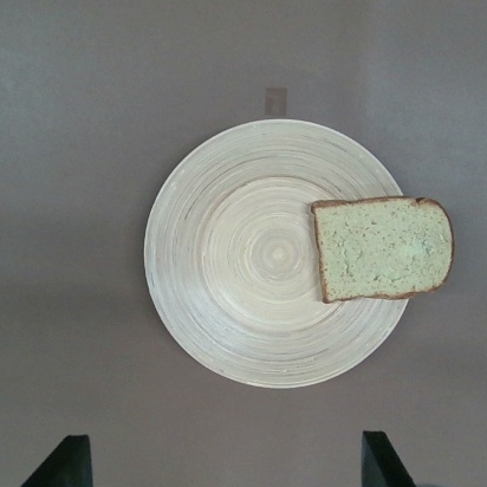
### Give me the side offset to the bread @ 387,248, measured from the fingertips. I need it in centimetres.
14.6 cm right

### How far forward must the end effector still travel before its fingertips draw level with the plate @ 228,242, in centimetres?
36.7 cm

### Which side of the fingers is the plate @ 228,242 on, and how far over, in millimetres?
24 mm left

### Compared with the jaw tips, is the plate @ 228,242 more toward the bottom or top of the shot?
top

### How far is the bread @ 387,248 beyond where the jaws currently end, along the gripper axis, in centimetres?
32.4 cm

